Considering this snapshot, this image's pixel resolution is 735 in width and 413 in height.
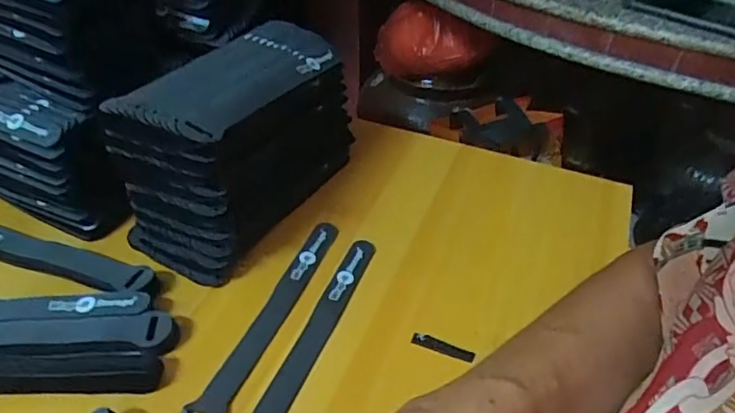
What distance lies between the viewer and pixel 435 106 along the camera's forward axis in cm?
107.2

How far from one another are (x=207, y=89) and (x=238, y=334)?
17.3cm

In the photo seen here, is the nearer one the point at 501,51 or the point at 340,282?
the point at 340,282

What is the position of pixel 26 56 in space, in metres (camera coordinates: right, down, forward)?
(-0.249, -0.110, 0.425)

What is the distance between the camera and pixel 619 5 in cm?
68.6

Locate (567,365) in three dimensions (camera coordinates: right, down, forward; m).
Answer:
(0.101, 0.081, 0.285)

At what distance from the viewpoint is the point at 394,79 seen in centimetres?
105.0

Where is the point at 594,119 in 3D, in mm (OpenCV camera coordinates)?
(474, -181, 1175)

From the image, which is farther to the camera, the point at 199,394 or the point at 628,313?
the point at 199,394

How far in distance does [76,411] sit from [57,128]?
204 millimetres

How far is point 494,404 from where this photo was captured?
0.834 ft

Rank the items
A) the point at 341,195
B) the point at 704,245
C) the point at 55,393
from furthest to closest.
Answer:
1. the point at 341,195
2. the point at 55,393
3. the point at 704,245

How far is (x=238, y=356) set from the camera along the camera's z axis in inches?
15.27

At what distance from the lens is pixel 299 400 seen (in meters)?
0.365

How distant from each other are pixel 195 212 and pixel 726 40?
22.97 inches

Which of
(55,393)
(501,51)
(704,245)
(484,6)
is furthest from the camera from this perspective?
(501,51)

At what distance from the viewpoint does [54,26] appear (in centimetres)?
39.9

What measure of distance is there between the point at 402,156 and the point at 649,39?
320 millimetres

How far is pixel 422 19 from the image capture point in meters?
1.013

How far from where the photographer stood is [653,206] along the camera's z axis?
3.913 ft

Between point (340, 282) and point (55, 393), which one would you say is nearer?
point (55, 393)

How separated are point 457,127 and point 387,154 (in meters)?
0.461

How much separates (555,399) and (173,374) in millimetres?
242
